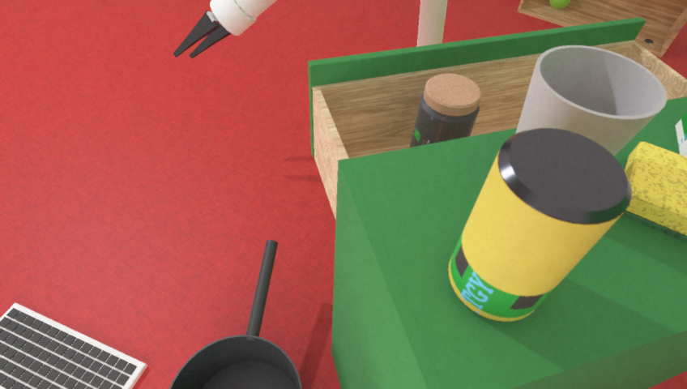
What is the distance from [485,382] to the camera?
26.0cm

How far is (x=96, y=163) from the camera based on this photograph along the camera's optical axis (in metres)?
1.047

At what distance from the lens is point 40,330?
0.758 m

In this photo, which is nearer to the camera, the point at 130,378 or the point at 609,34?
the point at 609,34

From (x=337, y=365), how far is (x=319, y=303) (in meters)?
0.144

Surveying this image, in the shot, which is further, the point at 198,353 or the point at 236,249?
the point at 236,249

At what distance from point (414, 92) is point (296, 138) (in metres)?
0.614

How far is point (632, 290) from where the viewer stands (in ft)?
0.997

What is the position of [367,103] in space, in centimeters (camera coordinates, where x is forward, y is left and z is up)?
(54.9, -3.2, 12.0)

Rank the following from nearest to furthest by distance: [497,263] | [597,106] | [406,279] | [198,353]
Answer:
[497,263] → [406,279] → [597,106] → [198,353]

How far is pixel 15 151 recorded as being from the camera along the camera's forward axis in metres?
1.065

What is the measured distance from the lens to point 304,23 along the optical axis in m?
1.525

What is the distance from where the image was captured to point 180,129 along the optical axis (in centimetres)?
113.8

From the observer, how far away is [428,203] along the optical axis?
0.349m

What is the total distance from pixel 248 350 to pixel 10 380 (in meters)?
0.404

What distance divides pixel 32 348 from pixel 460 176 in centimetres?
80.8

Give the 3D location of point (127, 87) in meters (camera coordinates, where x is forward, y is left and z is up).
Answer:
(1.246, 0.647, 0.319)

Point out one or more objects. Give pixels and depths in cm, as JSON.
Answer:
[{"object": "can", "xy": [535, 220], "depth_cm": 20.2}]
